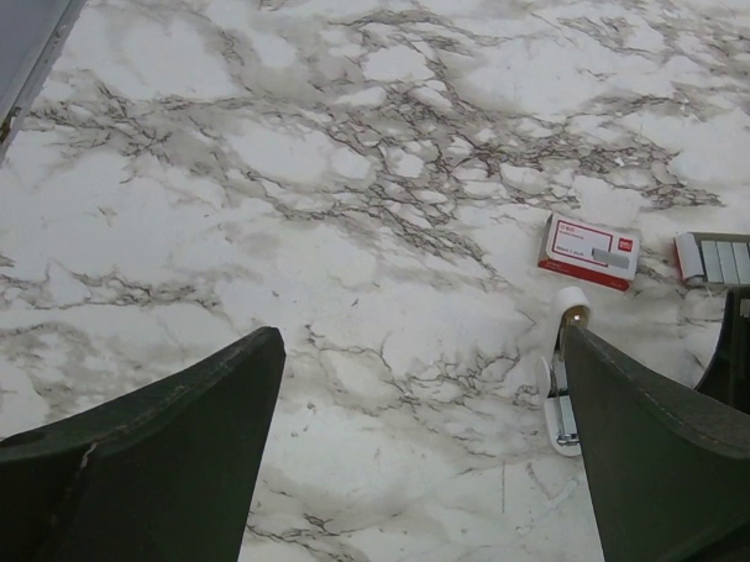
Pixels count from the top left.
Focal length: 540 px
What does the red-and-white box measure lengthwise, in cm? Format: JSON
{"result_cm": 7.0}

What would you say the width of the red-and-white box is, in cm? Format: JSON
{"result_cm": 4.0}

